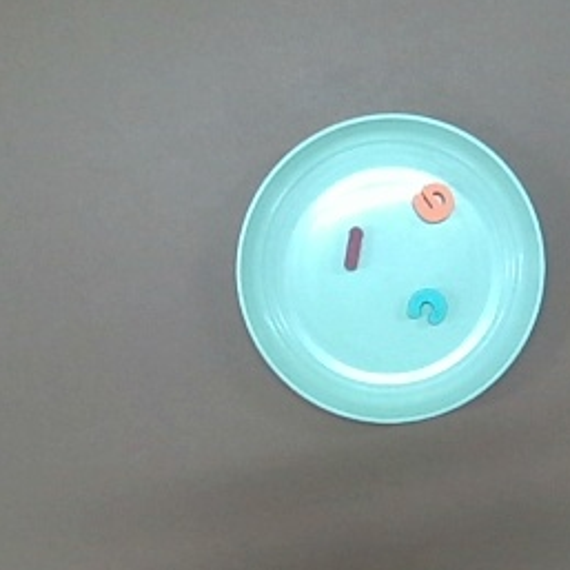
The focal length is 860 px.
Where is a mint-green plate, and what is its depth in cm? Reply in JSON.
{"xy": [389, 340], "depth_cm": 57.5}
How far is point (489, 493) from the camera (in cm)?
59.5
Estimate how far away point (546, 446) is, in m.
0.589
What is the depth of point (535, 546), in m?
0.599
